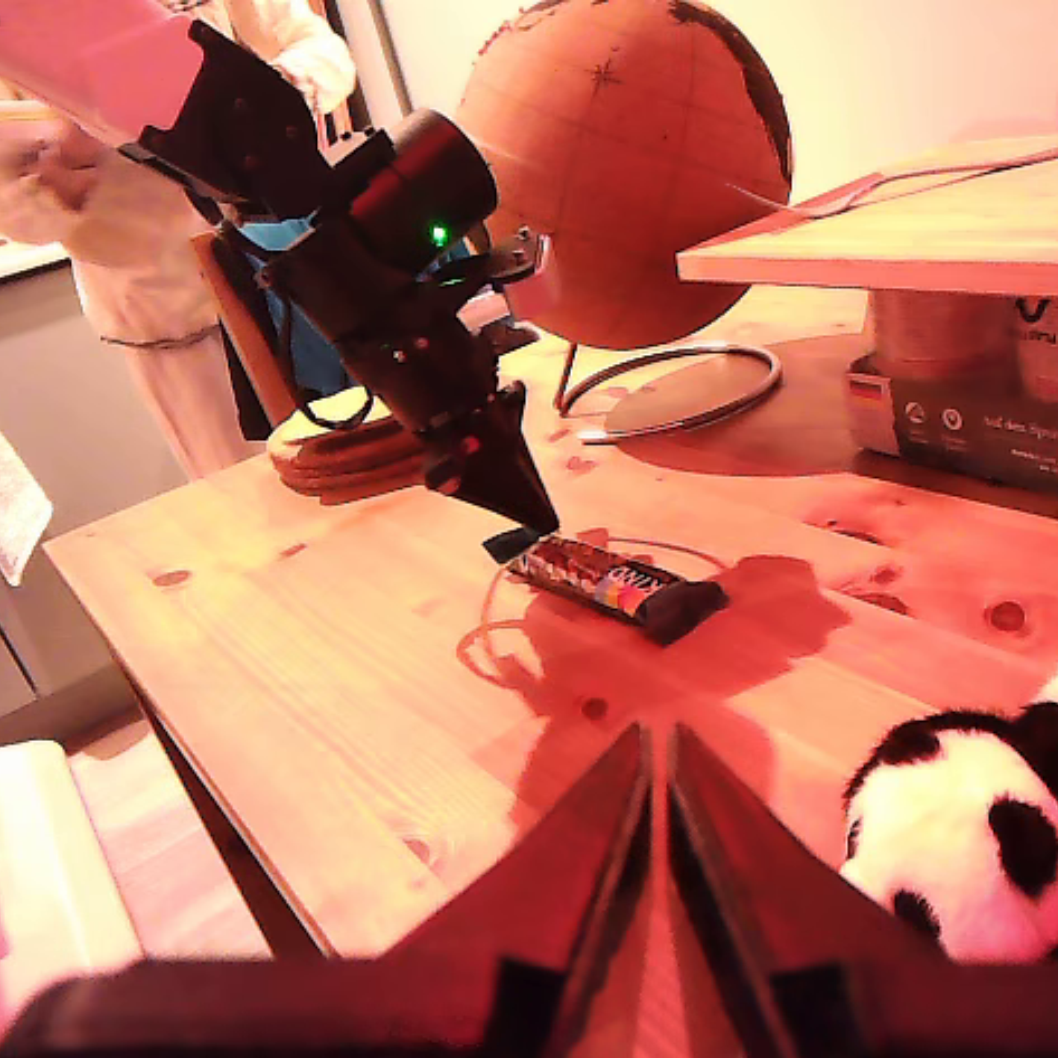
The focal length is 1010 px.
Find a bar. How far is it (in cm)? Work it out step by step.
Location: (613, 587)
Edges: (606, 614), (623, 556)
Size in pixels = √((623 − 606)² + (614 − 556)²) = 60 px
Physical size ≈ 3.4 cm
Depth = focal length × physical size ÷ size in pixels = 1010 × 3.4 ÷ 60 = 57.2 cm
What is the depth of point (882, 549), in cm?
54.4
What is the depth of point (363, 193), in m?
0.486
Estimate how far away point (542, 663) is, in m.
0.512
